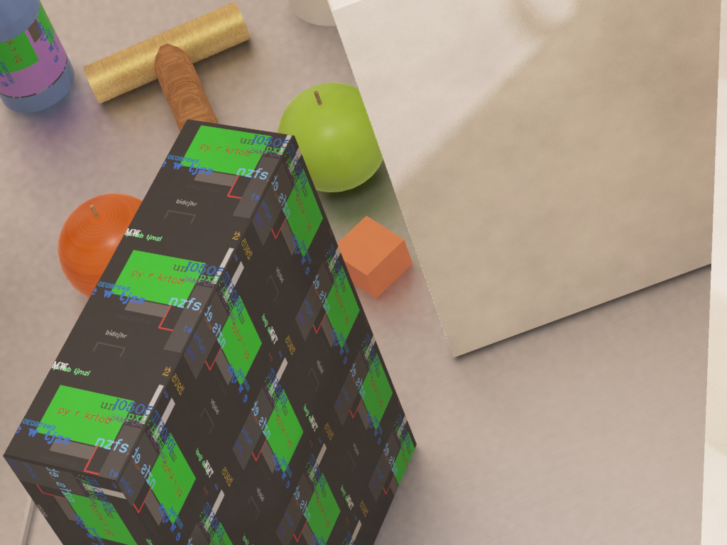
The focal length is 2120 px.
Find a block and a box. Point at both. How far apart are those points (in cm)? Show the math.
Block: at (373, 256), depth ≈ 124.9 cm
Box: at (219, 370), depth ≈ 95.4 cm
Difference in the image plane ≈ 8.9 cm
Depth difference = 124.9 − 95.4 = 29.5 cm
Total distance = √(difference in the image plane² + depth difference²) = √(8.9² + 29.5²) = 30.8 cm
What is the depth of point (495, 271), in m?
1.168
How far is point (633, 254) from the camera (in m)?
1.189
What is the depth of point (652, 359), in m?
1.186
